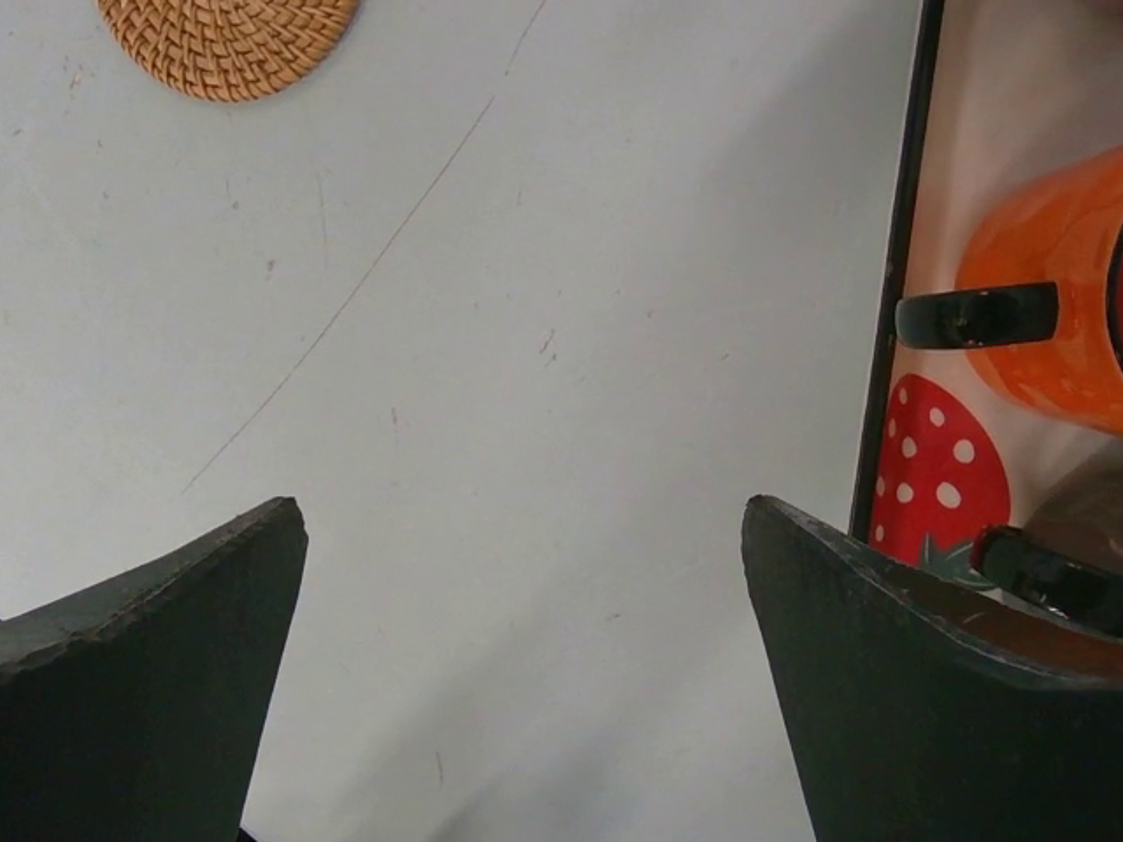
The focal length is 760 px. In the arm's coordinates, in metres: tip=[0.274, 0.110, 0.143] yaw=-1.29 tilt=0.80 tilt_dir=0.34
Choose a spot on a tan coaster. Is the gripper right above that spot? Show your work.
Tan coaster: pixel (225, 48)
Spot straight below the gripper: (546, 440)
Offset right in the picture ≈ -0.114 m
Offset up in the picture ≈ 0.140 m
Picture right, in the arm's axes = (cos(yaw), sin(yaw)) = (cos(-1.29), sin(-1.29)) = (0.277, -0.961)
Picture up, in the arm's axes = (-sin(yaw), cos(yaw)) = (0.961, 0.277)
Move = offset right × picture right + offset up × picture up = -0.114 × (0.277, -0.961) + 0.140 × (0.961, 0.277) = (0.103, 0.148) m
Goal = tip + move = (0.274, 0.110) + (0.103, 0.148) = (0.377, 0.258) m
Distance to move = √(0.103² + 0.148²) = 0.180 m
Lined up (within 0.02 m)? 0.180 ≥ 0.02, so no
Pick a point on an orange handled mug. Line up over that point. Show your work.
Orange handled mug: pixel (1099, 314)
Spot straight below the gripper: (546, 440)
Offset right in the picture ≈ 0.133 m
Offset up in the picture ≈ 0.041 m
Picture right, in the arm's axes = (cos(yaw), sin(yaw)) = (cos(-1.29), sin(-1.29)) = (0.277, -0.961)
Picture up, in the arm's axes = (-sin(yaw), cos(yaw)) = (0.961, 0.277)
Move = offset right × picture right + offset up × picture up = 0.133 × (0.277, -0.961) + 0.041 × (0.961, 0.277) = (0.076, -0.116) m
Goal = tip + move = (0.274, 0.110) + (0.076, -0.116) = (0.350, -0.006) m
Distance to move = √(0.076² + (-0.116)²) = 0.139 m
Lined up before the move (within 0.02 m)? 0.139 ≥ 0.02, so no
